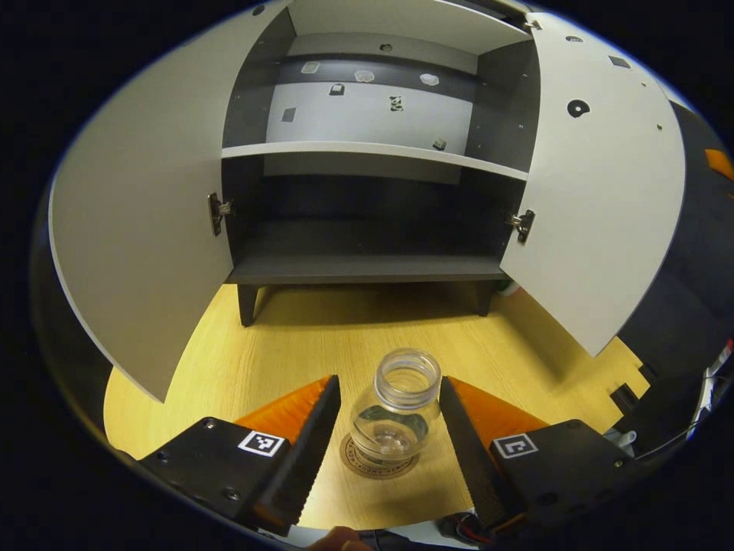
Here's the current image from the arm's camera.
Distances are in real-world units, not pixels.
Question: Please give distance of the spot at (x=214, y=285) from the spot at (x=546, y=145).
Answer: roughly 49.7 centimetres

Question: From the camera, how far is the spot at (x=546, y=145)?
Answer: roughly 22.9 centimetres

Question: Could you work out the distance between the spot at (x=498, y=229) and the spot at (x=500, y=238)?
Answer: roughly 2.1 centimetres

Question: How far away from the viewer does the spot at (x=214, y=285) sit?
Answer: roughly 26.8 centimetres

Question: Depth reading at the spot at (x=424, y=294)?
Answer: roughly 47.5 centimetres

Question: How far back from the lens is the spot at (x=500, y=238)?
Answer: roughly 36.5 centimetres

